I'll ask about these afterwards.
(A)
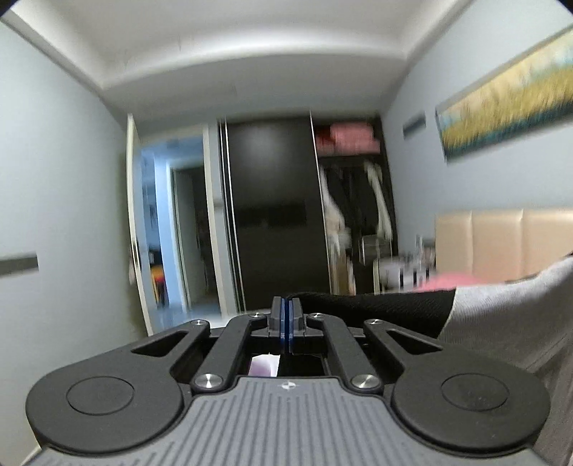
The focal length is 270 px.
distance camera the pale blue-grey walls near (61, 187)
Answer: around 1.34 m
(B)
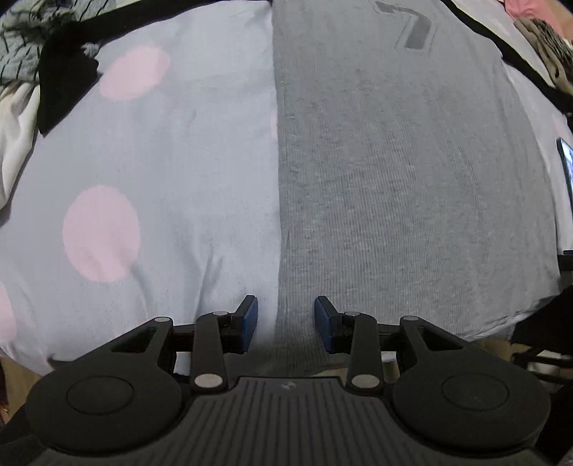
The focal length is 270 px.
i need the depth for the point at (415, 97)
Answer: around 0.19 m
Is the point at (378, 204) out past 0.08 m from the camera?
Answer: yes
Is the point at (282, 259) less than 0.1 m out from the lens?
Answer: no
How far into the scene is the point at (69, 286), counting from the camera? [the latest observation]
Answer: around 0.14 m
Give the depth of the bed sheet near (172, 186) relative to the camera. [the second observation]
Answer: around 0.15 m
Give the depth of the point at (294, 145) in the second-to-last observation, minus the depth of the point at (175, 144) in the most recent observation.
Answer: 2.66 m
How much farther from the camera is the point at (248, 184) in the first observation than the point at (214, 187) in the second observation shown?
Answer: 2.63 m
